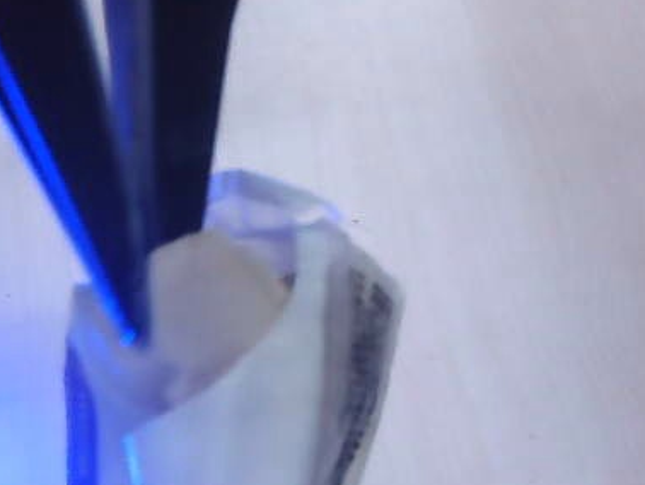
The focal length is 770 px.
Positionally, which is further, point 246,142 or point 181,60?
point 246,142

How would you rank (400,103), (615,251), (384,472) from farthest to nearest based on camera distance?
(400,103)
(615,251)
(384,472)

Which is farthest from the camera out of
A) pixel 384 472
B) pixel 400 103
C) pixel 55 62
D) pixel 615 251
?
pixel 400 103

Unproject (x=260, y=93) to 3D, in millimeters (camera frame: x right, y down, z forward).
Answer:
(-30, -73, 380)

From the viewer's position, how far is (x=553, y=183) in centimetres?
35.9

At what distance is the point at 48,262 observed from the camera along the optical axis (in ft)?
1.14

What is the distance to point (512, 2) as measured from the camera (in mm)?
396

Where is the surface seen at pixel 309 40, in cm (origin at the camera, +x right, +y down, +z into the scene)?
(-0.6, -10.1, 39.1)

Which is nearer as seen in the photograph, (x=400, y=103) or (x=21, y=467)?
(x=21, y=467)

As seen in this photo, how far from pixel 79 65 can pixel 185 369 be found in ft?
0.12

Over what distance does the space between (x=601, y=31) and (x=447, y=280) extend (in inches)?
6.06

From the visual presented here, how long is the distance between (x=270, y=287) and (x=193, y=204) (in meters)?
0.01

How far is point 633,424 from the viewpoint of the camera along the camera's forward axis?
1.045ft

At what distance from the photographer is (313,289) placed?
0.333 ft

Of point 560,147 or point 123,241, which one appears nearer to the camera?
point 123,241

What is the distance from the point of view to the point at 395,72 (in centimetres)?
38.3

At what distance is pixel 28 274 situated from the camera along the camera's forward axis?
34.7cm

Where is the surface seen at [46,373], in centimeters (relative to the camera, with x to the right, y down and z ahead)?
(-11.7, 5.6, 33.0)

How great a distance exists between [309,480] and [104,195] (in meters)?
0.04

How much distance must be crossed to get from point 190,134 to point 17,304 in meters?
0.28

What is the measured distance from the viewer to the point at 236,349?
0.09 m

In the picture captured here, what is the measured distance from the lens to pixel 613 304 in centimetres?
33.7
